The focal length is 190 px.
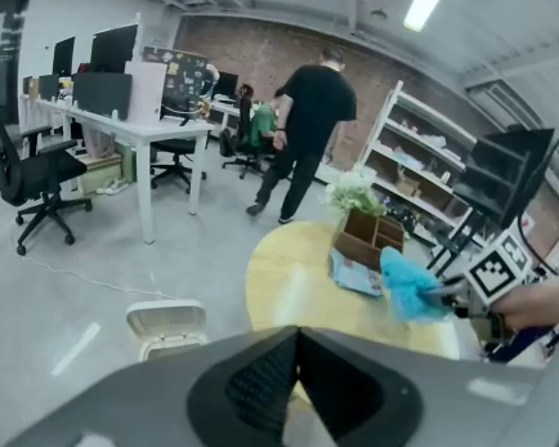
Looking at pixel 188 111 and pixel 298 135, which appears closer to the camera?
pixel 188 111

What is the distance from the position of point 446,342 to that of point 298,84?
64.72 inches

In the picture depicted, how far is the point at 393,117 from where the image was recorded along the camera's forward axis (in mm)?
2682

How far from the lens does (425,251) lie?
2646 mm

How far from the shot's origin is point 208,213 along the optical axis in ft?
5.654

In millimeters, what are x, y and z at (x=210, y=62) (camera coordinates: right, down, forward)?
(-1412, -3202, 3148)

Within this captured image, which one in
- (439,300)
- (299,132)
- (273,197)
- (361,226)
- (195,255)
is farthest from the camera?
(273,197)

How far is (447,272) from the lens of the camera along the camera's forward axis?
82.46 inches

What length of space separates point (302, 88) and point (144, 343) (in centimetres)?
164.7

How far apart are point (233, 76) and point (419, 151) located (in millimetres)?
3403

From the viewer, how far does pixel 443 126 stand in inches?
90.96

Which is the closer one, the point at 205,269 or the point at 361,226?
the point at 361,226

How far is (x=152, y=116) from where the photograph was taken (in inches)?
33.11

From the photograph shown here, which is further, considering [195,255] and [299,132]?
[299,132]

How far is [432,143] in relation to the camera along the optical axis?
7.348 feet

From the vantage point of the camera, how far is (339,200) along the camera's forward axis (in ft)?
1.870

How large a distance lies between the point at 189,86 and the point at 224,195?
4.093 ft

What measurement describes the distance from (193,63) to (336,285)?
1.254 meters

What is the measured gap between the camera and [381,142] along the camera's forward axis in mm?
2852

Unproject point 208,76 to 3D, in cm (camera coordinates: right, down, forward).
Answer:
(-73.4, -147.3, 164.2)

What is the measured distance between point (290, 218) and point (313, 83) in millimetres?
1309

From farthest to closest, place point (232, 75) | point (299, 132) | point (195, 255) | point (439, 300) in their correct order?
1. point (232, 75)
2. point (299, 132)
3. point (195, 255)
4. point (439, 300)

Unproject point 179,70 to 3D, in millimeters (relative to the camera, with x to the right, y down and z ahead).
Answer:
(-555, -836, 846)
